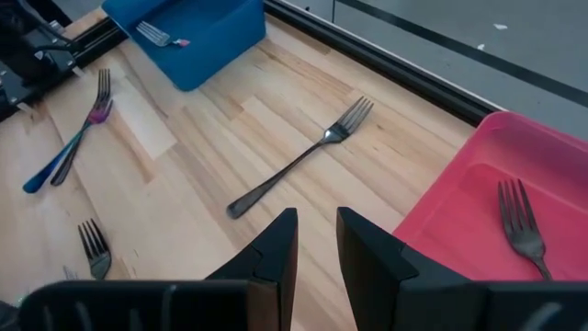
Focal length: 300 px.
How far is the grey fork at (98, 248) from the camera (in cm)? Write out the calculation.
Real size ≈ 2.7 cm
Opposite edges: (85, 252), (107, 246)
Apparent size = √((107 - 85)² + (252 - 246)²) = 23 px
Distance = focal length · real size / apparent size = 300 · 2.7 / 23 = 35.2 cm
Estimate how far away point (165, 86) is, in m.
0.469
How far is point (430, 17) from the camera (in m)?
1.592
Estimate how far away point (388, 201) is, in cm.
30.1
